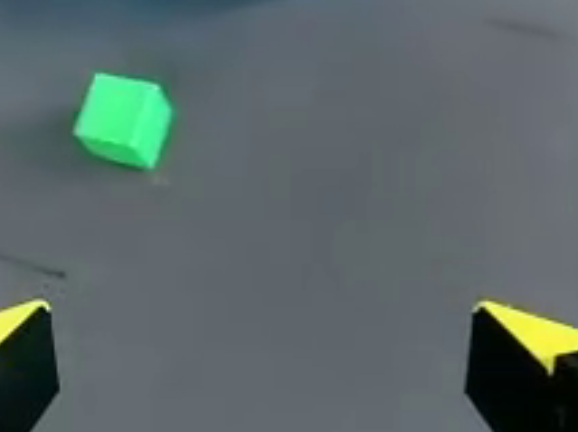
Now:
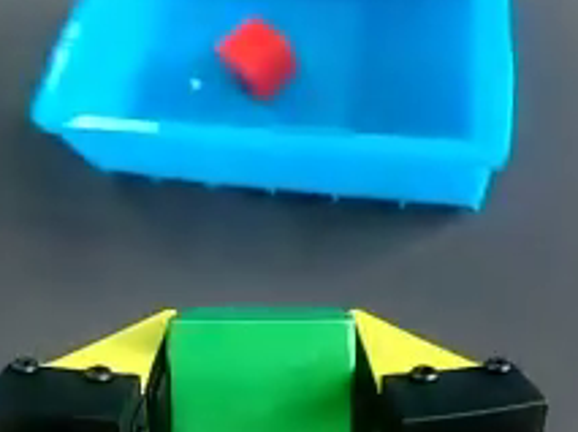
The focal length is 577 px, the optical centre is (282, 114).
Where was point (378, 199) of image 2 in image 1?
out of view
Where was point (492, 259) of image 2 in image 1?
[313, 29]
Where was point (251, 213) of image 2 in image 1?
out of view
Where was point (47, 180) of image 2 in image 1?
out of view
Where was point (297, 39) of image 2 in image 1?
out of view
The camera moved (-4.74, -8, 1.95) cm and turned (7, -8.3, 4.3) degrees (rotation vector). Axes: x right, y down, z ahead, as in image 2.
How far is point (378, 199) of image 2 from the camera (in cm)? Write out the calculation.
In image 1: out of view, so can't triangulate
Depth ≈ 28.6 cm
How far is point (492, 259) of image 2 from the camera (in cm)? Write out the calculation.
In image 1: (313, 29)
Lens distortion: too large to triangulate
Depth ≈ 25.8 cm
